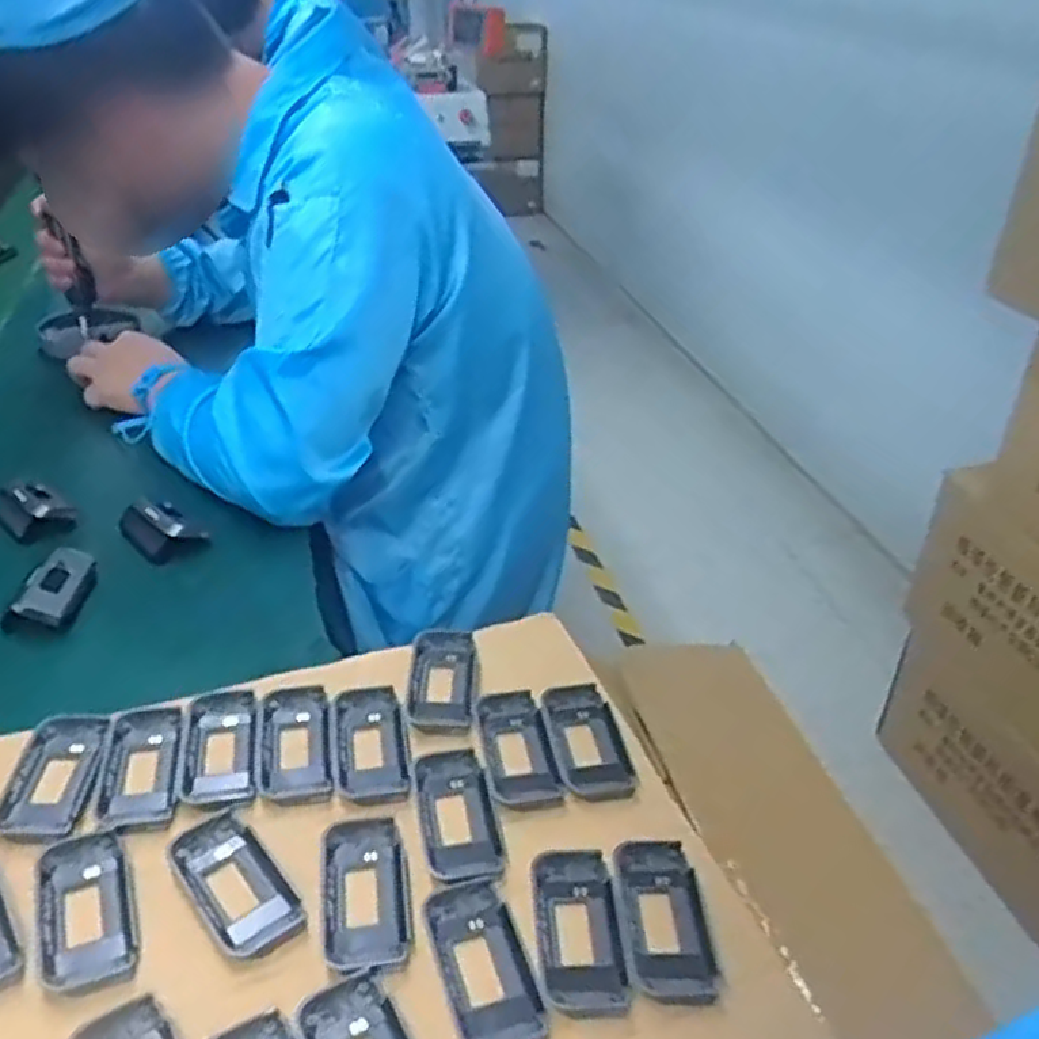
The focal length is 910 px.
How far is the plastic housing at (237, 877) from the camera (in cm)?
41.7
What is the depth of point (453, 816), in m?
0.444
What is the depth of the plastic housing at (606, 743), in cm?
49.2
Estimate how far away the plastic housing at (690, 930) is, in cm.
40.9
